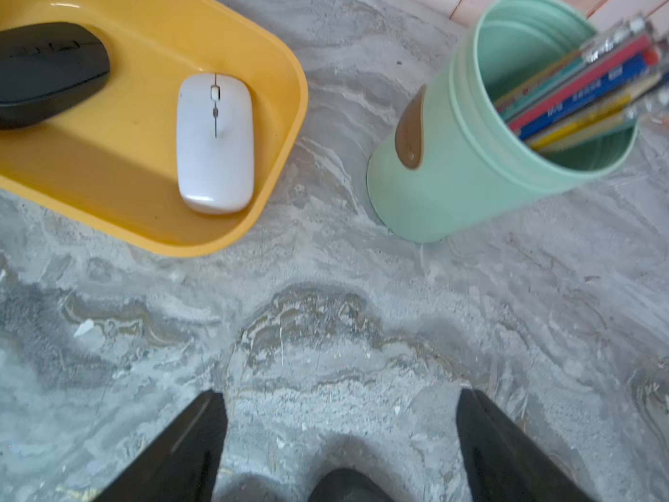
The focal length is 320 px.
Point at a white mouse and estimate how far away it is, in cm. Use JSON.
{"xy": [215, 143], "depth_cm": 24.7}
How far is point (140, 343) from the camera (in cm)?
23.2
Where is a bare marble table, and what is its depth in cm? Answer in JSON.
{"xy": [351, 319], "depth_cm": 27.6}
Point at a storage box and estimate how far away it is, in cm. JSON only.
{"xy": [126, 153], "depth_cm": 25.4}
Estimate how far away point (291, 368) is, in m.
0.25
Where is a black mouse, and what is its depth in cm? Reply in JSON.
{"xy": [27, 74], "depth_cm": 22.0}
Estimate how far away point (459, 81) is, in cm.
17.8
